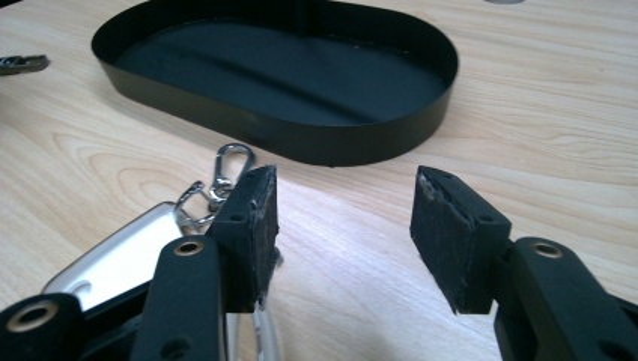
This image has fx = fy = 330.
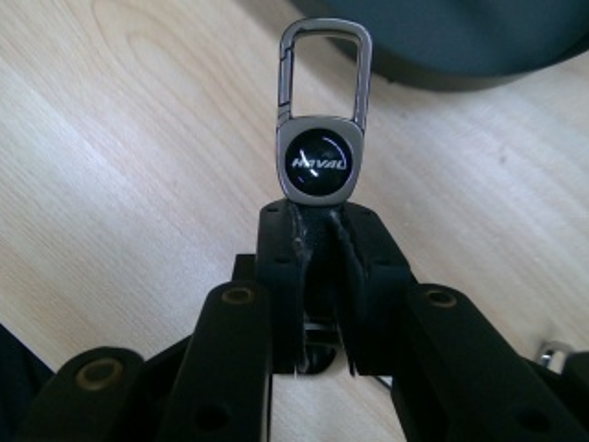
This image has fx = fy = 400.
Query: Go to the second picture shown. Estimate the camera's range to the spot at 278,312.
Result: 8 centimetres
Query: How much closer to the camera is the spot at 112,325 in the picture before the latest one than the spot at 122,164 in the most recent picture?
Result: 11 centimetres
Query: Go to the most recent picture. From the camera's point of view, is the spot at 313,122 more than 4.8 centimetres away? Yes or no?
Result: yes
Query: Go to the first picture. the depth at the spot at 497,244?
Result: 7 centimetres
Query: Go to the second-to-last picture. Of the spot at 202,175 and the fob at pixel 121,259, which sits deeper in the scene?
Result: the spot at 202,175
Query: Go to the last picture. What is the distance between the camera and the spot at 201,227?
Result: 18 centimetres
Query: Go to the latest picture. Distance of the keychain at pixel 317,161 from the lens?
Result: 9 centimetres
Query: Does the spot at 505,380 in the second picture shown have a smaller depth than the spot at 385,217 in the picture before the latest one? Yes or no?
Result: yes
